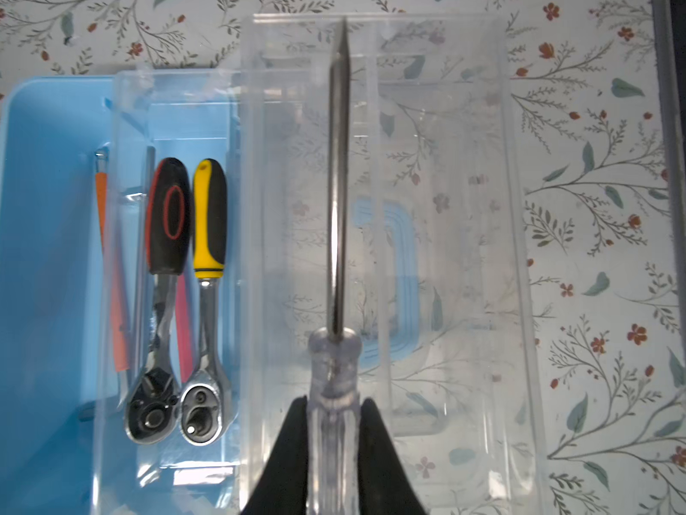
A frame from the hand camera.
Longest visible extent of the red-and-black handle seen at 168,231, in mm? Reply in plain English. From one end to the other, the red-and-black handle seen at 168,231 is roughly 66 millimeters.
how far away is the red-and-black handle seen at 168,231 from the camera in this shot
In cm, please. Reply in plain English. The estimated depth of the red-and-black handle seen at 168,231 from the camera is 16.2 centimeters.
